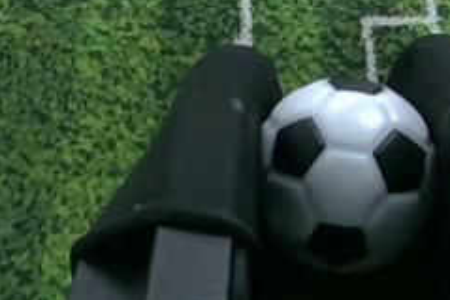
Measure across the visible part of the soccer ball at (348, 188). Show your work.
Real span ~ 2.0 cm
Opposite edges: (348, 82), (348, 272)
Span in pixels = 272 - 82 = 190 px
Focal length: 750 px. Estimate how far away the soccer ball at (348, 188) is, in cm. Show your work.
Depth = focal length * real span / span in pixels = 750 * 2.0 / 190 = 7.9 cm
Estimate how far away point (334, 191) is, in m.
0.077
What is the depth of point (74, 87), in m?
0.108
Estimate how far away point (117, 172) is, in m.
0.098
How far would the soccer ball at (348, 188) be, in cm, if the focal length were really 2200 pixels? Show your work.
Depth = focal length * real span / span in pixels = 2200 * 2.0 / 190 = 23.2 cm
